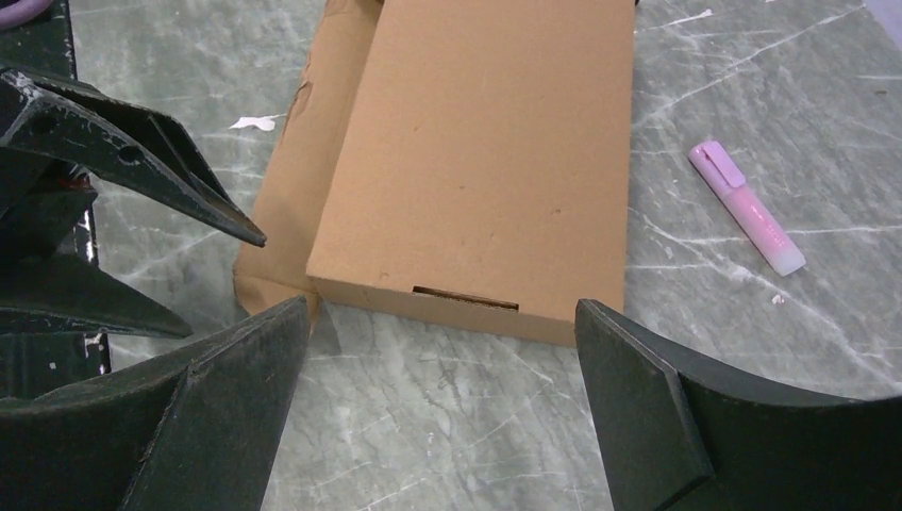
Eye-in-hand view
- What forward distance along the gripper's axis separates the fingertips from the box seen at <465, 231> (centimetres)? A rough figure will do. Number only.
= 10
- Project the fingertip-to-pink marker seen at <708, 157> vector onto the approach axis: how long is it (centimetres)? A rough figure will do. Number only.
= 21
- Looking at the gripper, is the pink marker off to its left or its right?
= right
- How far across, left or right, is the box seen at <465, 231> from the jaws (centimetres)? A rough figure will do. Number only. Positive means right.
= 1
